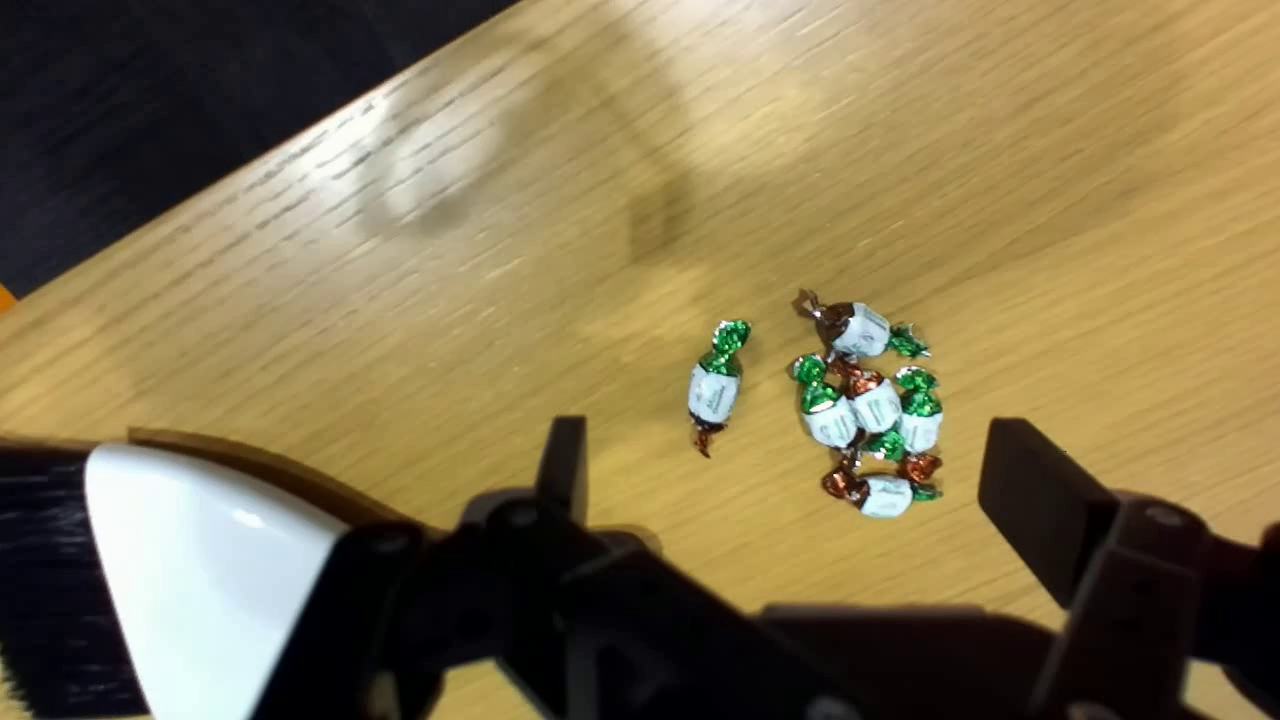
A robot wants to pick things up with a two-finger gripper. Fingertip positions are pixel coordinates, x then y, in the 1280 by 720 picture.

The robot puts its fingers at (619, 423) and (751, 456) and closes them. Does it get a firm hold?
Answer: No

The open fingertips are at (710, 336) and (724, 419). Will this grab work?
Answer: No

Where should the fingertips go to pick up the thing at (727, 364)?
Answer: [[664, 383], [759, 392]]

